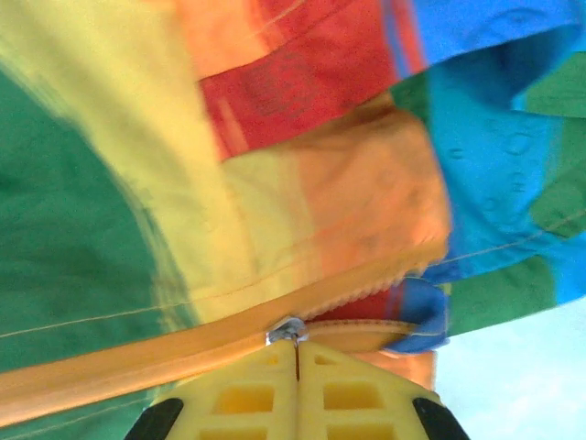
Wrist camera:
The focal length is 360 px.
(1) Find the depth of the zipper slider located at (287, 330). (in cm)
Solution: ~10.8 centimeters.
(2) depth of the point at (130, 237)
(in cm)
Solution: ~13.0 centimeters.
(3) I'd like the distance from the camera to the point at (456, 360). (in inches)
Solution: ~6.8 inches.
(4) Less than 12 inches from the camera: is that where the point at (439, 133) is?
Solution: Yes.
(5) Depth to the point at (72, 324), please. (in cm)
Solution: ~12.5 centimeters.
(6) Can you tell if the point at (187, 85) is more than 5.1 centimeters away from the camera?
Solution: Yes.
